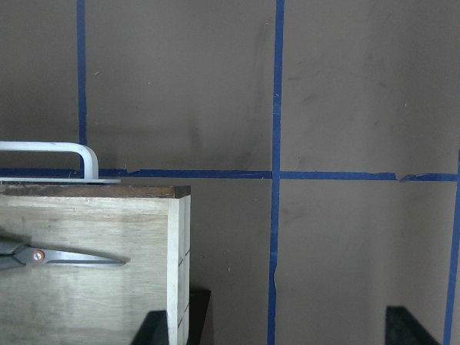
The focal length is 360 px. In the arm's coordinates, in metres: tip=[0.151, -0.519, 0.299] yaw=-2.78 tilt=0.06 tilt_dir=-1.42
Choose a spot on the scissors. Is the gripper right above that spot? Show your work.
Scissors: at (18, 253)
Where the gripper would land: (256, 219)
Error right in the picture ~ -0.228 m
Error up in the picture ~ -0.009 m
Picture right, in the arm's axes = (cos(yaw), sin(yaw)) = (cos(-2.78), sin(-2.78)) = (-0.935, -0.354)
Picture up, in the arm's axes = (-sin(yaw), cos(yaw)) = (0.354, -0.935)
Move = error right * picture right + error up * picture up = -0.228 * (-0.935, -0.354) + (-0.009) * (0.354, -0.935) = (0.210, 0.089) m
New position = tip + move = (0.151, -0.519) + (0.210, 0.089) = (0.361, -0.430) m
Distance to move = sqrt(0.210**2 + 0.089**2) = 0.228 m
Lined up (within 0.02 m)? 0.228 >= 0.02, so no
